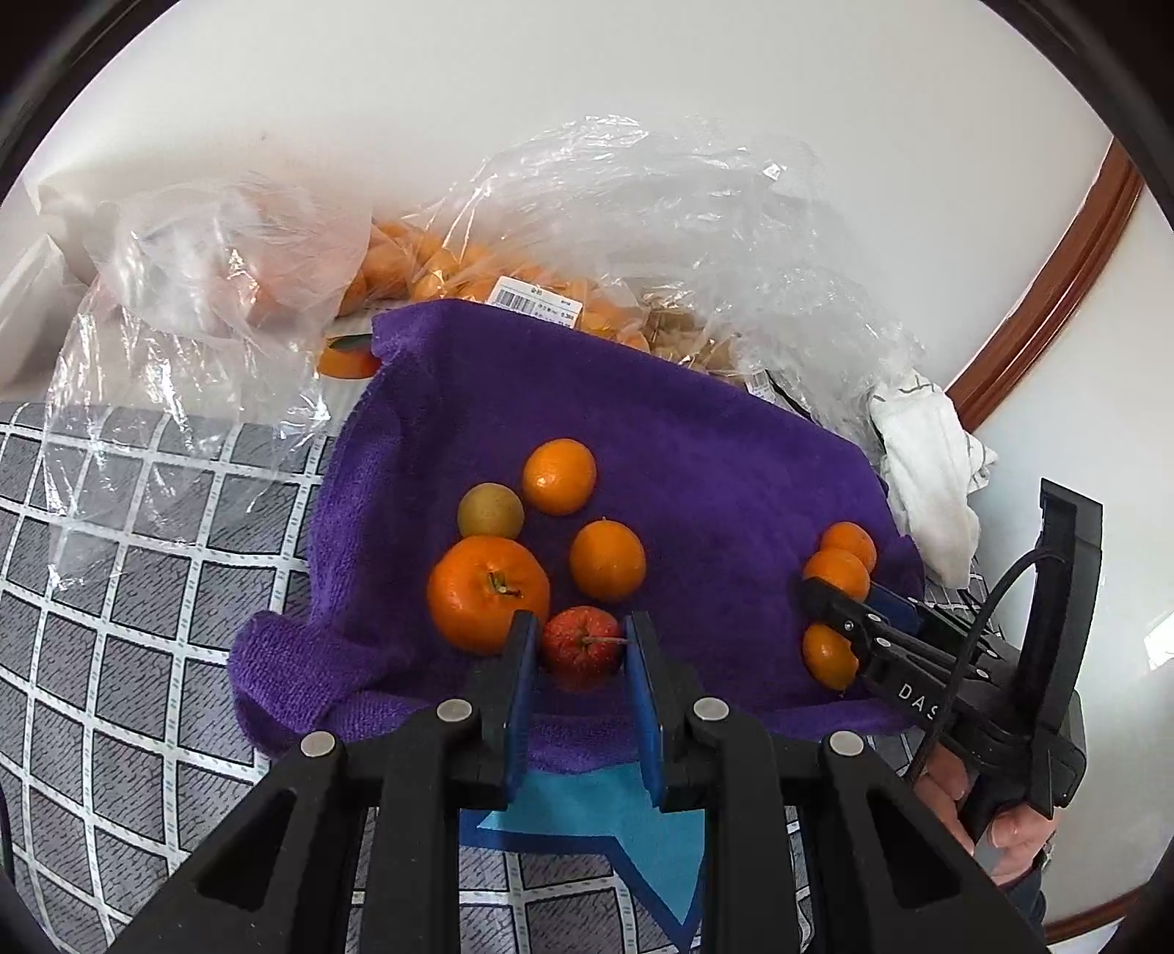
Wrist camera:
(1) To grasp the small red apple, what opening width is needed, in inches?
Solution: It measures about 0.9 inches.
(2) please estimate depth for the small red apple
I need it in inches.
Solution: Approximately 4.3 inches.
